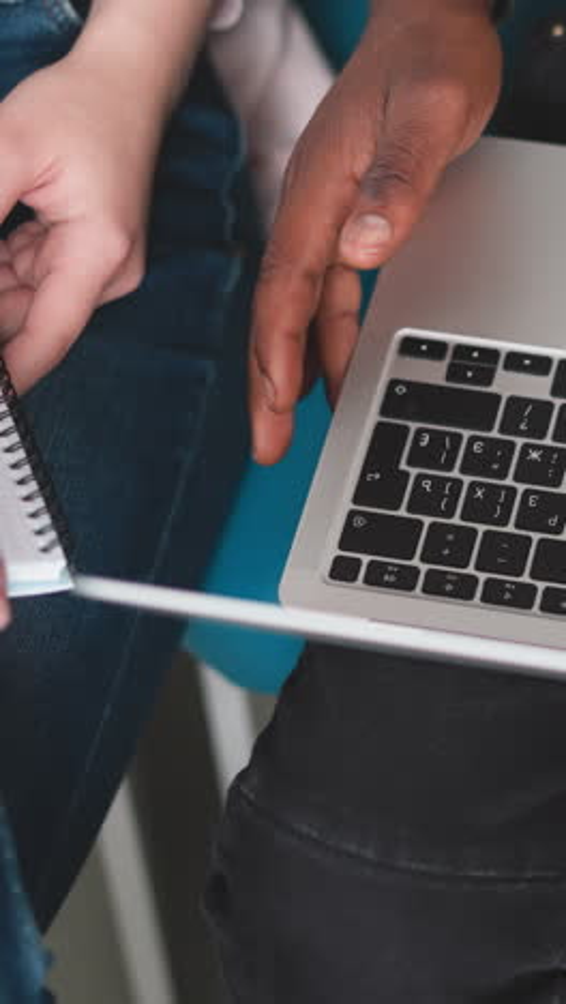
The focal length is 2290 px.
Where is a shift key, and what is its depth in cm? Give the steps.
Location: (440, 404)
Opposite edges: (384, 397), (498, 410)
Size in the image = √((498 - 384)² + (410 - 397)²) = 115 px
True size ≈ 4.1 cm
Depth = focal length · true size / size in the image = 2290 · 4.1 / 115 = 81.6 cm
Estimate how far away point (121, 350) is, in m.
0.921
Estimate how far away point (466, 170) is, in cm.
90.2
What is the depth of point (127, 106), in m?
0.927
